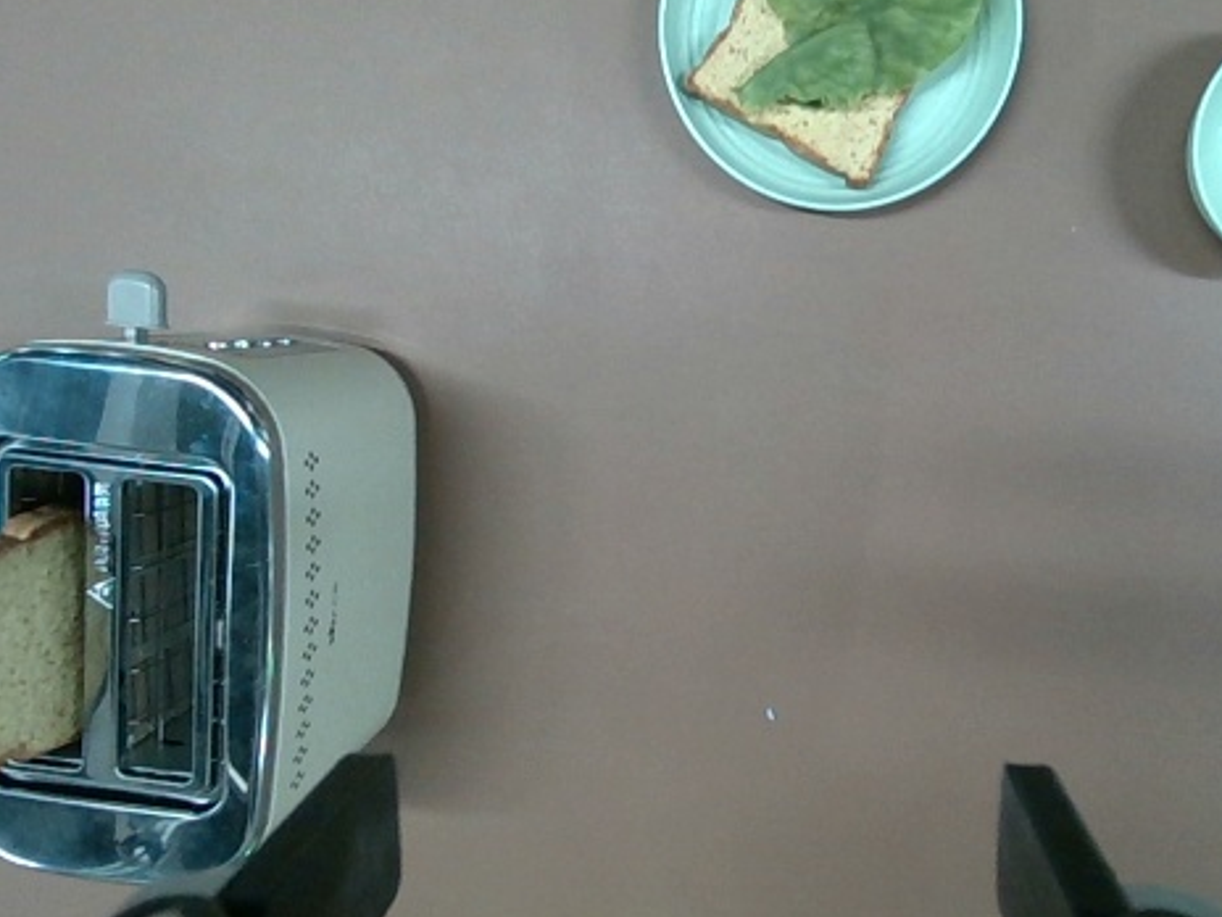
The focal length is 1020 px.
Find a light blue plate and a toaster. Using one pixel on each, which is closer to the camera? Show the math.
Light blue plate: at (952, 111), depth ~ 57.1 cm
Toaster: at (238, 467), depth ~ 44.2 cm
Comparison: 44.2 < 57.1
Answer: toaster
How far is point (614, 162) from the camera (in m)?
0.592
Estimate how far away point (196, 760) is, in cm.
47.0
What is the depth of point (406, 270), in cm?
60.5
